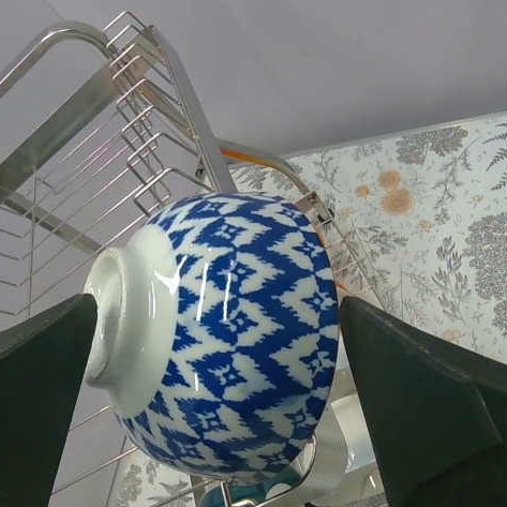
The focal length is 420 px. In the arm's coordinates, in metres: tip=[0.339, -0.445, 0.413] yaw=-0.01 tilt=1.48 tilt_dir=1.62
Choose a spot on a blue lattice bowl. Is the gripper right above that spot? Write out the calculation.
Blue lattice bowl: at (213, 357)
Spot straight below the gripper: (217, 304)
Offset right in the picture ≈ 0.009 m
Offset up in the picture ≈ -0.027 m
Picture right, in the arm's axes = (cos(yaw), sin(yaw)) = (cos(-0.01), sin(-0.01)) = (1.000, -0.010)
Picture up, in the arm's axes = (-sin(yaw), cos(yaw)) = (0.010, 1.000)
Move = offset right * picture right + offset up * picture up = 0.009 * (1.000, -0.010) + (-0.027) * (0.010, 1.000) = (0.009, -0.027) m
Target = tip + move = (0.339, -0.445) + (0.009, -0.027) = (0.348, -0.472) m
Length of the move = sqrt(0.009^2 + (-0.027)^2) = 0.028 m
Lined up (within 0.02 m)? 0.028 >= 0.02, so no
